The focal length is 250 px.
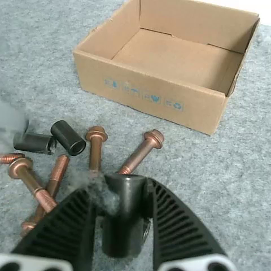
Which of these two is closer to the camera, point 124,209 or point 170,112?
point 124,209

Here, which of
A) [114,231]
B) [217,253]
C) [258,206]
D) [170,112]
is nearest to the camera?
[217,253]

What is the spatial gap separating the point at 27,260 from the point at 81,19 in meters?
0.380

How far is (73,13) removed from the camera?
393 mm

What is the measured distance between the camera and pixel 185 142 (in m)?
0.242

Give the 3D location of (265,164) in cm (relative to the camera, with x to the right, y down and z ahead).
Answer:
(11.5, 2.5, 22.7)

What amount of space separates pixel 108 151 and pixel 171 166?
0.060 meters

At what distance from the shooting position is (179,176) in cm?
22.0

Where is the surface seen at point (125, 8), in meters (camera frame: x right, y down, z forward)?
(-0.012, -0.153, 0.307)

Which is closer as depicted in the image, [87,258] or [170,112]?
[87,258]

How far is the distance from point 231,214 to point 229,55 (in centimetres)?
20.7

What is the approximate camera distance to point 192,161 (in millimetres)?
229

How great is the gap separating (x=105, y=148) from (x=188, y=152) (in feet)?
0.256

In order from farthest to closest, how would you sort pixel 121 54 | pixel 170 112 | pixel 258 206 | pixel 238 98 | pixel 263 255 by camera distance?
pixel 121 54 → pixel 238 98 → pixel 170 112 → pixel 258 206 → pixel 263 255

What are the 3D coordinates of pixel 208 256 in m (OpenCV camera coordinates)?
(0.022, 0.036, 0.077)

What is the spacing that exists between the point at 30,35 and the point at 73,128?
189 mm

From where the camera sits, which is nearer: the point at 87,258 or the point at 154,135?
the point at 87,258

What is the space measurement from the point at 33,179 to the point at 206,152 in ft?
0.501

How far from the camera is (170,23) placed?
13.22 inches

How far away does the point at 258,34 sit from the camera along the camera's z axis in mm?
354

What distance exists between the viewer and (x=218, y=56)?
32.1cm

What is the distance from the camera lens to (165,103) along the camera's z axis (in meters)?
0.240

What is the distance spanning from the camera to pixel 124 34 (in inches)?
12.91
